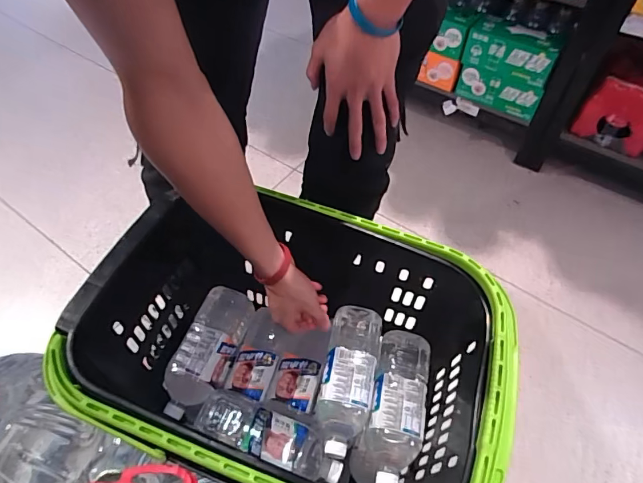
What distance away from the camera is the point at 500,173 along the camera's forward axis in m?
1.382

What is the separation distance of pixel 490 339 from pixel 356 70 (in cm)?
37.4

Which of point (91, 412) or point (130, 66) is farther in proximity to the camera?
point (91, 412)

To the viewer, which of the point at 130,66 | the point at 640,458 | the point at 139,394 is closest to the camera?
the point at 130,66

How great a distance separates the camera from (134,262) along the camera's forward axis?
0.574 m

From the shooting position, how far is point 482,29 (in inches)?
47.07

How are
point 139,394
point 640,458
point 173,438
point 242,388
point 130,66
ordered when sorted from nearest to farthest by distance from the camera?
point 130,66 < point 173,438 < point 139,394 < point 242,388 < point 640,458

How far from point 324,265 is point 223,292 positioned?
205mm

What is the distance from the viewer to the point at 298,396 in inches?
28.20

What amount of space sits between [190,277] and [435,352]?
41.8 cm

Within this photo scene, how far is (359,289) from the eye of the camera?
0.713m

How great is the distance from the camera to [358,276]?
697mm

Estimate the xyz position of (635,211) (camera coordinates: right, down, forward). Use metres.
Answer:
(0.962, -0.092, 1.331)

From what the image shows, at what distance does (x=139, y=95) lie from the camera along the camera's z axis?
0.368 metres

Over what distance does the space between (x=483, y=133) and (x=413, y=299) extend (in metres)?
0.998

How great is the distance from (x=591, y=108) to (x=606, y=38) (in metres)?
0.185

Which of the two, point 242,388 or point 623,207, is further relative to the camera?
point 623,207

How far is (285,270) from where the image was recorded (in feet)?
1.855

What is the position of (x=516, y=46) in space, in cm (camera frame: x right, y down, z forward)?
(52.5, -52.6, 116.8)

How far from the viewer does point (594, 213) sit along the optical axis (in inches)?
51.86

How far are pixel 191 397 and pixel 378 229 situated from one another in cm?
41.7

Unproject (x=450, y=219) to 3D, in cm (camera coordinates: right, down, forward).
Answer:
(37.4, -6.4, 125.4)

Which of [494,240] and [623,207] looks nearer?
[494,240]
